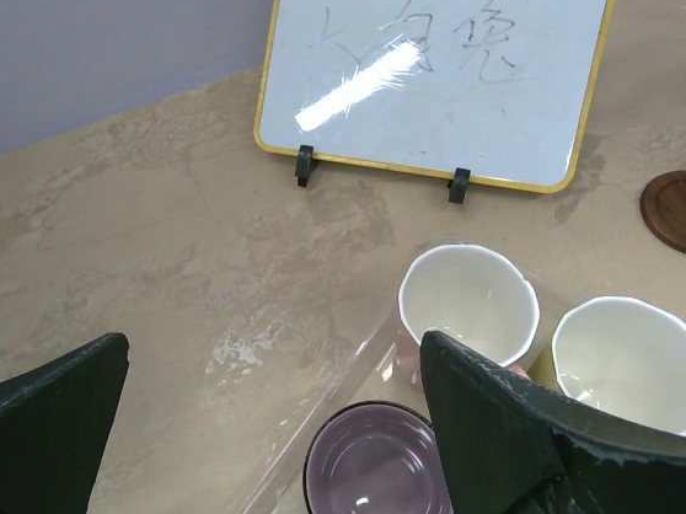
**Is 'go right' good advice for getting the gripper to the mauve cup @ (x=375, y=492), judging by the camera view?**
Yes

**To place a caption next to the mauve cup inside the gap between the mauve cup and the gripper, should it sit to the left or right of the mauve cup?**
Left

